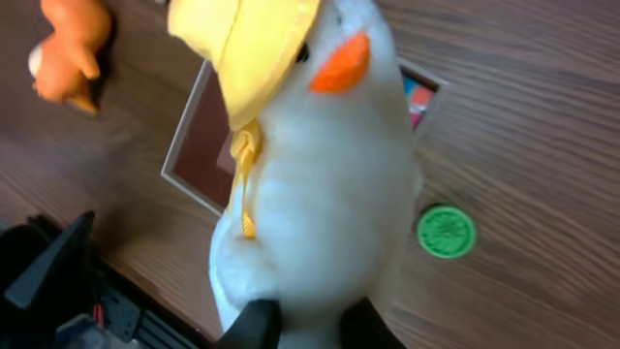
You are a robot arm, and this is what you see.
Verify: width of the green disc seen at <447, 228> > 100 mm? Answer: Nope.
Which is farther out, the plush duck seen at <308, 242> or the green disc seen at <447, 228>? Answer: The green disc.
